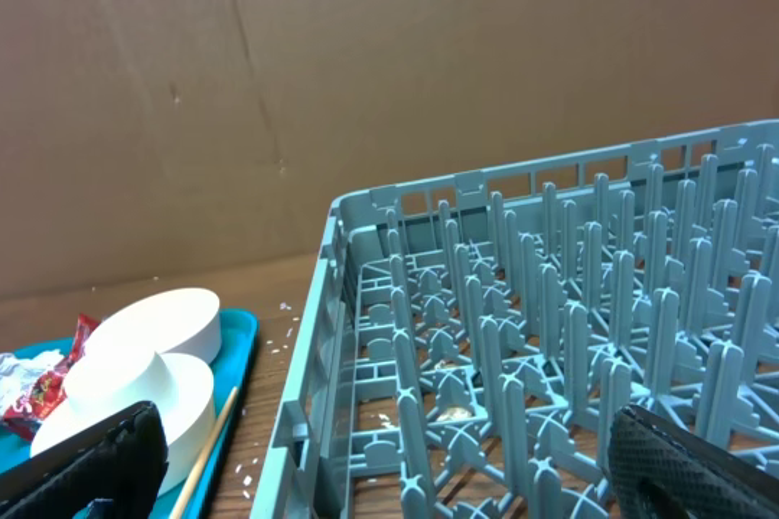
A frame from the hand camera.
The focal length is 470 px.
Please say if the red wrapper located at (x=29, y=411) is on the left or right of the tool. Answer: Left.
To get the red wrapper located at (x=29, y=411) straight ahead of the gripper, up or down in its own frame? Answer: Down.
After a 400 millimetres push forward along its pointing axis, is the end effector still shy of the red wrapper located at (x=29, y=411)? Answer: No.
